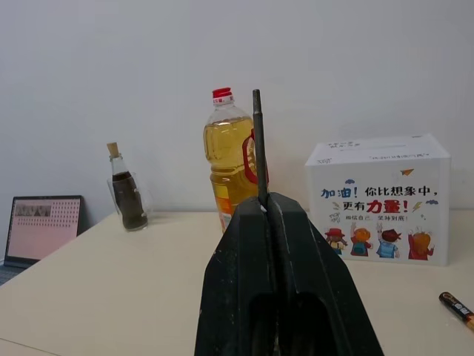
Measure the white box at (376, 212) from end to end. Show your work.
Actual size ≈ 18.3 cm
Edges: (376, 260), (378, 138)
Size in the image = sqrt((378 - 376)^2 + (260 - 138)^2) = 122 px
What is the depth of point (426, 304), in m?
0.325
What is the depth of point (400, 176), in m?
0.356
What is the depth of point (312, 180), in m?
0.402
